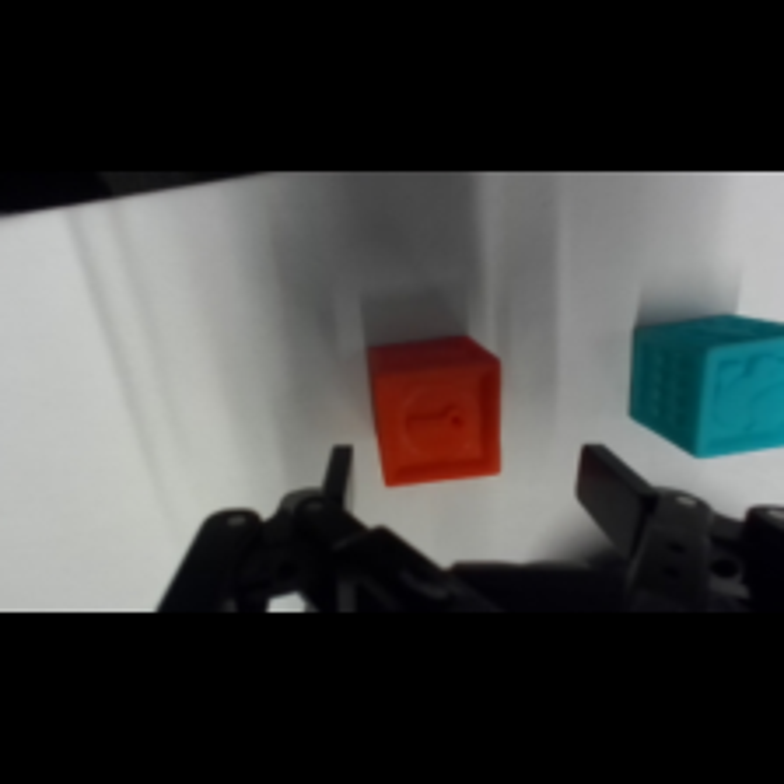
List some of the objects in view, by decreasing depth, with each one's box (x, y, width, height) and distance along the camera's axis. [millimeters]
1. teal cube block: [630, 315, 154, 143], 195 mm
2. red cube block: [368, 336, 132, 150], 190 mm

